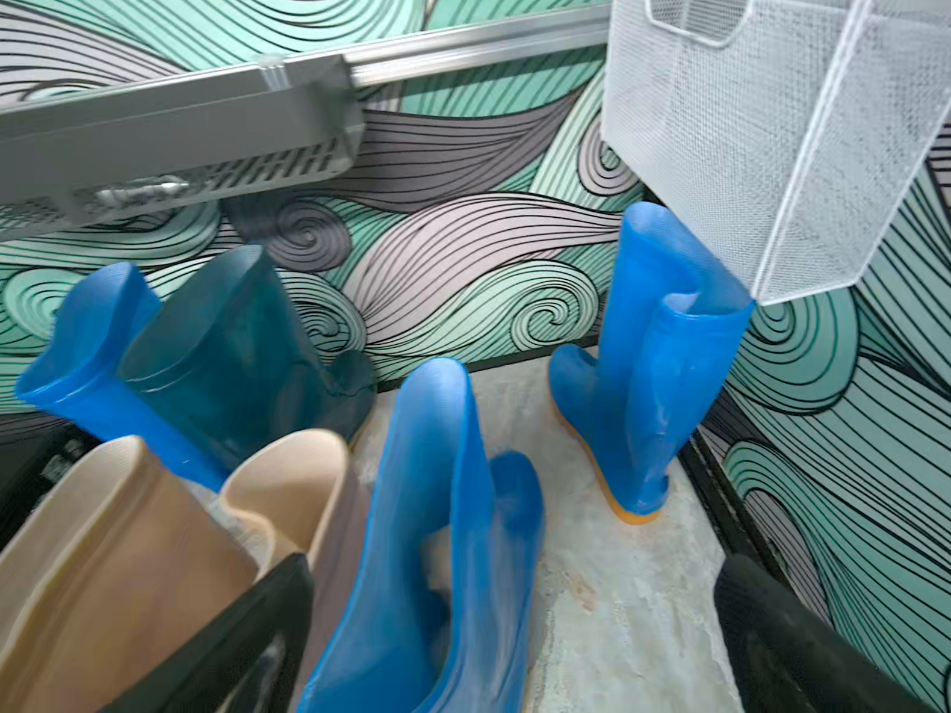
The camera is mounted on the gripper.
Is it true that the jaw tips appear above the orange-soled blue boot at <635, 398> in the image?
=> No.
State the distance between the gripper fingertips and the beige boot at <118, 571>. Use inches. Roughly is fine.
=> 9 inches.
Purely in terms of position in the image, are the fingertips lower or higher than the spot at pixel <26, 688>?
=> Higher.
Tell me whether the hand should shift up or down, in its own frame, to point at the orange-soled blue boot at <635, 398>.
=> Down.
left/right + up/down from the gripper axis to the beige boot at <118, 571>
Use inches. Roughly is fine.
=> Left by 8 inches and down by 4 inches.
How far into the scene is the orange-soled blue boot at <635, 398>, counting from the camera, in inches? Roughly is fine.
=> 13 inches.
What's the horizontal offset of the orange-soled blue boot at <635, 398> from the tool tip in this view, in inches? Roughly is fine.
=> Right by 4 inches.
